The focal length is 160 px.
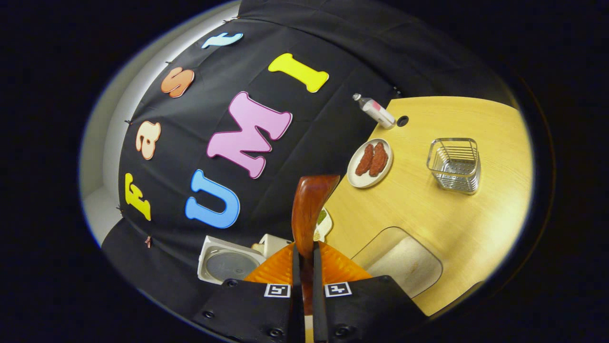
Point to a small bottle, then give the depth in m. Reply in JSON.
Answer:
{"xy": [376, 111], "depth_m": 0.437}

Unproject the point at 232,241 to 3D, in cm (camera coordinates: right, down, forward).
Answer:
(-42.5, 44.4, 73.9)

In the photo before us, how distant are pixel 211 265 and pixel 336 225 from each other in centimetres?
48.4

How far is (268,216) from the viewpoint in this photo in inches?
29.79

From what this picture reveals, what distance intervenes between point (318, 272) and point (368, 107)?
1.728 ft

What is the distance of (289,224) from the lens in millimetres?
792

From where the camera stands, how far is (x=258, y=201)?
73.0 centimetres

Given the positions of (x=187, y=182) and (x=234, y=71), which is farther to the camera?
(x=187, y=182)

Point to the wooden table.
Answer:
(475, 223)

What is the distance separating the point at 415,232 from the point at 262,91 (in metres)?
0.797

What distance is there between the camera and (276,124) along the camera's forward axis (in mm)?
638

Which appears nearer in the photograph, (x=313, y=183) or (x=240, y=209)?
(x=313, y=183)

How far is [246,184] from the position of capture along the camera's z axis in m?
0.696

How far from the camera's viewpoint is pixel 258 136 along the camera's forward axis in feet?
2.108

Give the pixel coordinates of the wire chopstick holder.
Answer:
[454,164]

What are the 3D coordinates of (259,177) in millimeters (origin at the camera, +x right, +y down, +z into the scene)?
(-214, 14, 697)

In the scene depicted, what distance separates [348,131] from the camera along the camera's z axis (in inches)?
27.24

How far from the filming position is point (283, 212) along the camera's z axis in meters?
0.766

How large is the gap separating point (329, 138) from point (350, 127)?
12.9cm

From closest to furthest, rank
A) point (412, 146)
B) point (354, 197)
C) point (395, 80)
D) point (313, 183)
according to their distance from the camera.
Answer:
point (313, 183), point (412, 146), point (354, 197), point (395, 80)
